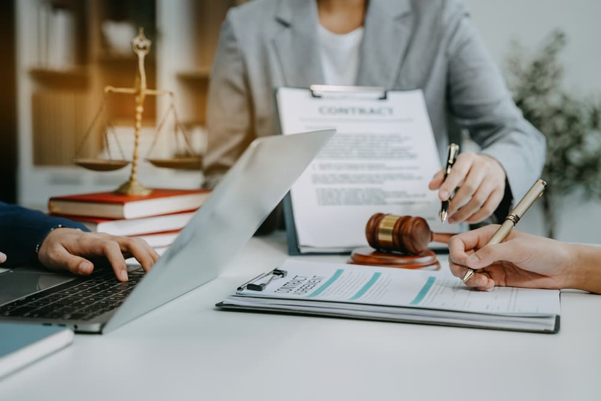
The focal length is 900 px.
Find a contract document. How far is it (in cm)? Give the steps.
Location: (395, 297)
Edges: (217, 305), (558, 309)
Apparent size = sqrt((558 - 217)**2 + (309 - 305)**2) = 341 px
Real size ~ 30.1 cm
Depth = focal length * real size / apparent size = 900 * 30.1 / 341 = 79.4 cm
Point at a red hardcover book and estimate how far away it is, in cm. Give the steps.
Location: (127, 203)
Edges: (48, 207), (208, 196)
Apparent size = sqrt((208 - 48)**2 + (207 - 196)**2) = 160 px
Real size ~ 19.3 cm
Depth = focal length * real size / apparent size = 900 * 19.3 / 160 = 108.6 cm
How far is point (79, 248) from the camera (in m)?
0.899
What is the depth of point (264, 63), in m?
1.427
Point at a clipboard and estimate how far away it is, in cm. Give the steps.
Location: (361, 112)
Edges: (296, 254), (374, 87)
Apparent size = sqrt((374 - 296)**2 + (254 - 87)**2) = 184 px
Real size ~ 24.1 cm
Depth = focal length * real size / apparent size = 900 * 24.1 / 184 = 117.9 cm
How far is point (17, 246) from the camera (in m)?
0.936
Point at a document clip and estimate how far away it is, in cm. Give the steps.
Location: (348, 91)
Edges: (309, 89), (386, 92)
Apparent size = sqrt((386 - 309)**2 + (92 - 89)**2) = 77 px
Real size ~ 10.2 cm
Depth = focal length * real size / apparent size = 900 * 10.2 / 77 = 119.2 cm
